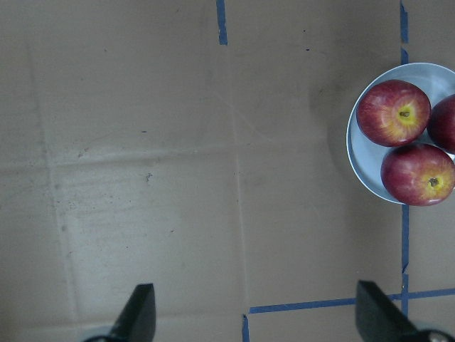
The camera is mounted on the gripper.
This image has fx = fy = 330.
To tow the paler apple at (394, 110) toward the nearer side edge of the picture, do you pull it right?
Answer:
Yes.
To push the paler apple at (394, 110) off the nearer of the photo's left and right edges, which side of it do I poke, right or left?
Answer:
Left.
